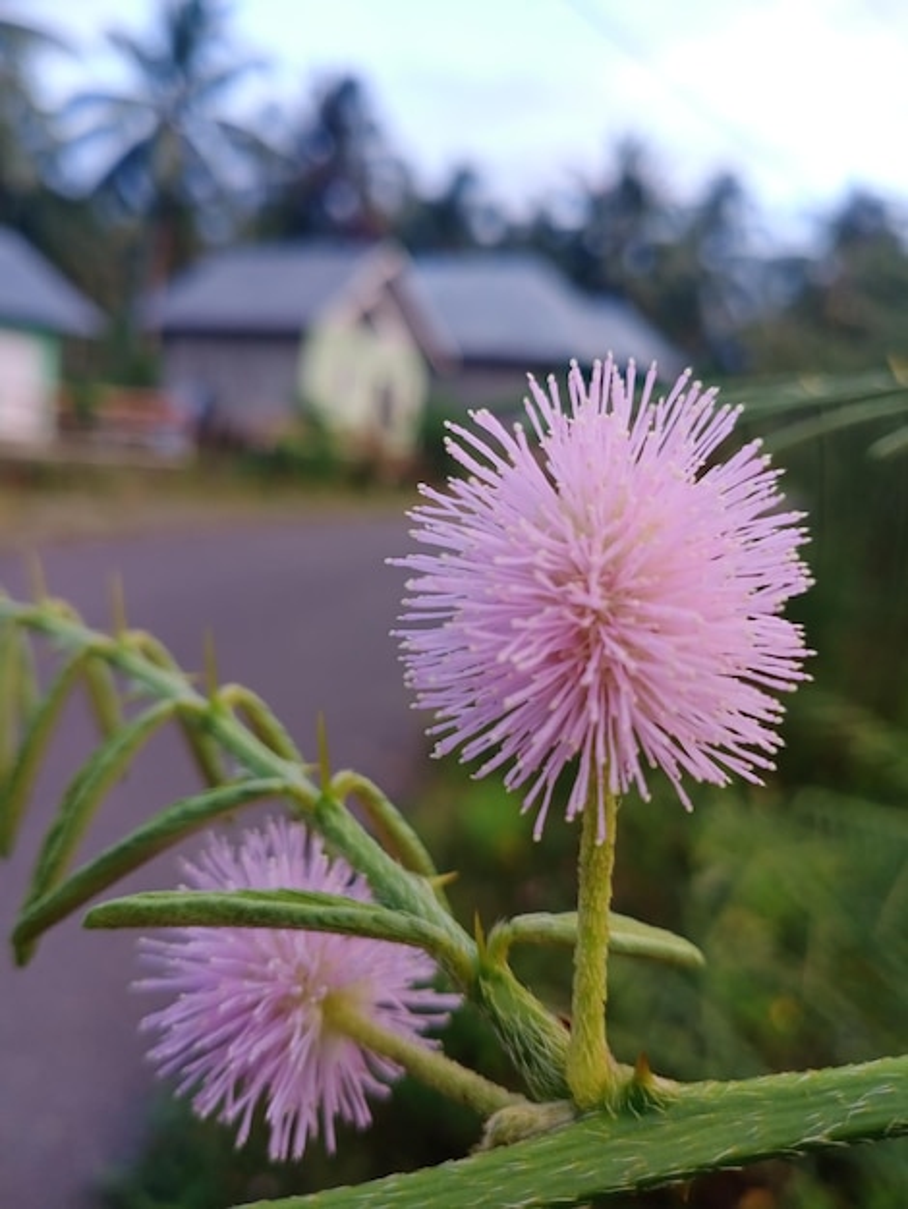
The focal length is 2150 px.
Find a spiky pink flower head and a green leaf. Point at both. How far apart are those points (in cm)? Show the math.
Spiky pink flower head: at (607, 593), depth ≈ 10.4 cm
Green leaf: at (263, 914), depth ≈ 10.3 cm
Gap across the image ≈ 2.3 cm
Depth gap = 10.4 - 10.3 = 0.1 cm
Total distance = sqrt(gap across the image^2 + depth gap^2) = sqrt(2.3^2 + 0.1^2) = 2.3 cm
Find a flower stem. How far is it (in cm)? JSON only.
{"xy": [592, 966], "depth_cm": 10.3}
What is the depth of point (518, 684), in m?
0.103
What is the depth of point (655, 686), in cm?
10.3
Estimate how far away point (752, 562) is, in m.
0.103
